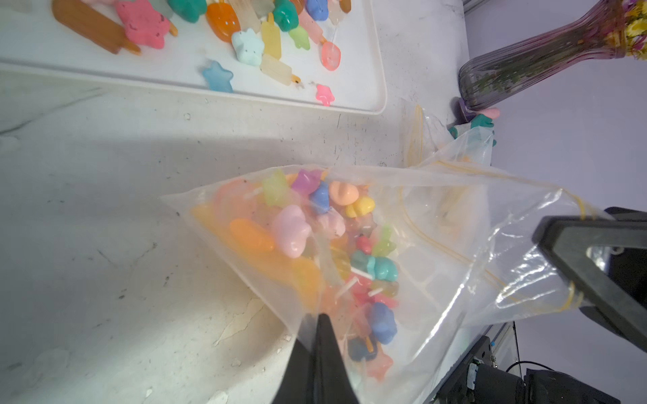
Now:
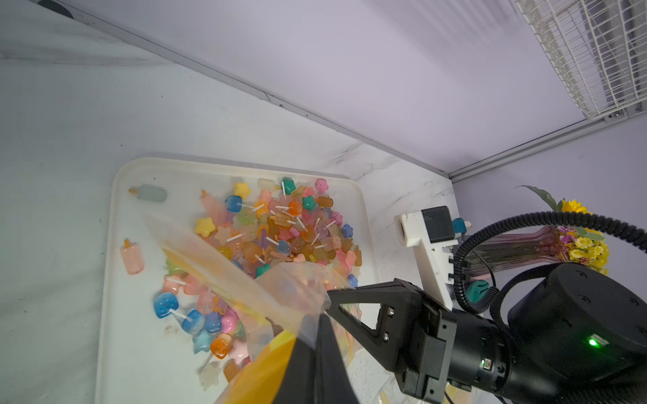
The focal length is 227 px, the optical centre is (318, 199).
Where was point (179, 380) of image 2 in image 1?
out of view
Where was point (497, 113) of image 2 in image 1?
out of view
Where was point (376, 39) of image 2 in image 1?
out of view
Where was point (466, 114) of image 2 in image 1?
out of view
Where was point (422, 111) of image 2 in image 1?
out of view
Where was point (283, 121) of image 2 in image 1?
out of view
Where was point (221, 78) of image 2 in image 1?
out of view
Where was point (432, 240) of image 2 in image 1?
moved
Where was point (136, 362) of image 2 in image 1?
out of view
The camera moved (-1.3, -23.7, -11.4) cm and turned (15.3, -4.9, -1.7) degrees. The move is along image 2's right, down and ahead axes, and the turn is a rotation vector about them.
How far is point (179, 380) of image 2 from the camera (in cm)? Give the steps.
Same point in image 1: out of view, so can't triangulate
Depth ≈ 23.0 cm
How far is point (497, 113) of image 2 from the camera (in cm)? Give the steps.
Same point in image 1: out of view, so can't triangulate
Depth ≈ 52.3 cm
